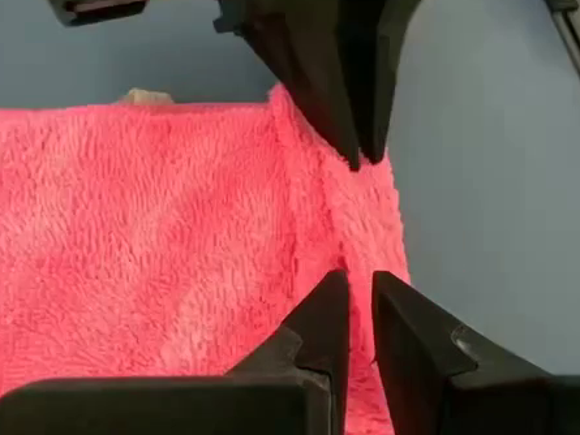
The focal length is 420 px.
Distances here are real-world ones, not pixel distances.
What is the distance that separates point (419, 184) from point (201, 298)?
118 mm

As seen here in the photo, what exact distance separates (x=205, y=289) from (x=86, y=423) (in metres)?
0.131

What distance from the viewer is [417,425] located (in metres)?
0.069

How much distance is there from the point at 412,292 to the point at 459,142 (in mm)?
160

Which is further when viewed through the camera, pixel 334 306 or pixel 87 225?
pixel 87 225

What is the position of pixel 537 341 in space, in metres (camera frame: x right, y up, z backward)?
(0.118, -0.059, -0.191)

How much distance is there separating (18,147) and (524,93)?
0.866 ft

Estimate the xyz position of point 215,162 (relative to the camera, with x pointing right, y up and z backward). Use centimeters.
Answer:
(-3.2, 2.4, -18.6)

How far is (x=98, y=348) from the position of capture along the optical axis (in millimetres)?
154

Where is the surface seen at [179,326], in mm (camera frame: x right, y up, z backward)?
(-41, -41, -161)

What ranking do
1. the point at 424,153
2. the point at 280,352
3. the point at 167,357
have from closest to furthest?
the point at 280,352, the point at 167,357, the point at 424,153

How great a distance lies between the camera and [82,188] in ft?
0.563

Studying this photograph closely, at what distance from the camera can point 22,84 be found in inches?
7.07

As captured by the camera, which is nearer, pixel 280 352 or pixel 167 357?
pixel 280 352

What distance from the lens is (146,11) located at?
0.679 ft

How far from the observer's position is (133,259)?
0.545ft

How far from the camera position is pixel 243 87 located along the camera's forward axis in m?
0.205

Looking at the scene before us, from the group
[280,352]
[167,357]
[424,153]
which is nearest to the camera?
[280,352]

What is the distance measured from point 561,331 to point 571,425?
19.8cm

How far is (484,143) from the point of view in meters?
0.227

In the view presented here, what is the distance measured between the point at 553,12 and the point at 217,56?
0.232m

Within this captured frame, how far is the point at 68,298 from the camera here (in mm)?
158

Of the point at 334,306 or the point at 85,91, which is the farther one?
the point at 85,91
